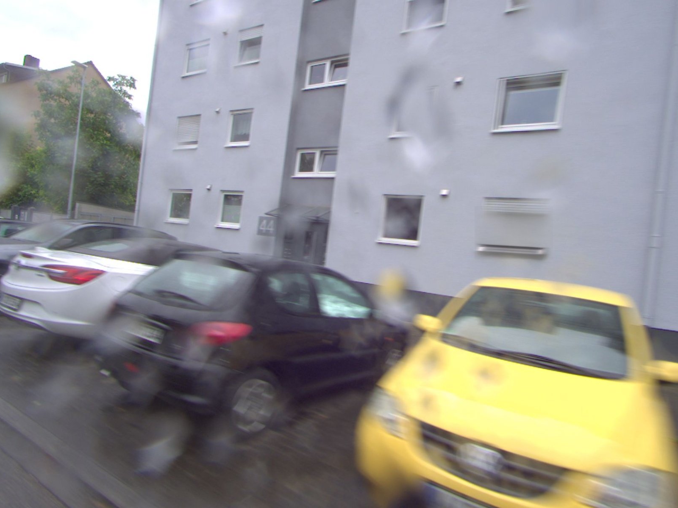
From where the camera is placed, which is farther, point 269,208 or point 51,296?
point 269,208

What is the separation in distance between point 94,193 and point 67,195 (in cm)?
143

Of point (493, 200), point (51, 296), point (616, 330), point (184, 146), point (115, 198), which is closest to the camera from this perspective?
point (616, 330)

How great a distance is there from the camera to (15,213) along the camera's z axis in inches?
974

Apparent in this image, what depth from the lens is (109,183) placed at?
21556 millimetres

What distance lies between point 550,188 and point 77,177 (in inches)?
918

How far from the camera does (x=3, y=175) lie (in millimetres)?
25561

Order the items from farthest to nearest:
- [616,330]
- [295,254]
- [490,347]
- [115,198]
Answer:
1. [115,198]
2. [295,254]
3. [616,330]
4. [490,347]

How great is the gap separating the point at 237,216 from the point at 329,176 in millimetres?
3869

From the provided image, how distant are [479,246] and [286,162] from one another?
6.75 m

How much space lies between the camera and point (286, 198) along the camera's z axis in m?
13.6

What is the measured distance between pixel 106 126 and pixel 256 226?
1314 cm

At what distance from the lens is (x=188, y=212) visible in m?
16.3

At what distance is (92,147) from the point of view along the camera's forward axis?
21.2 m

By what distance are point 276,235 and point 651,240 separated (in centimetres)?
984

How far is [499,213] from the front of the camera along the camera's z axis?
957 centimetres

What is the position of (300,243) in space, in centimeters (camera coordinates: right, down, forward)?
(-121, -33, 1332)

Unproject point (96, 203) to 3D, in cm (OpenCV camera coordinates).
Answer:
(-1216, -243, 2178)

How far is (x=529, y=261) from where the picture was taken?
9095mm

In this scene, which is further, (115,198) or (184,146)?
(115,198)

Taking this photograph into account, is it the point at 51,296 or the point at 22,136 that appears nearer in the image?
the point at 51,296

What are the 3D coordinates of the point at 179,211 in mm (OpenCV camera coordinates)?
(-6237, -1585, 16780)

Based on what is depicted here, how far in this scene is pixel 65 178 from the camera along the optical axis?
2147 centimetres
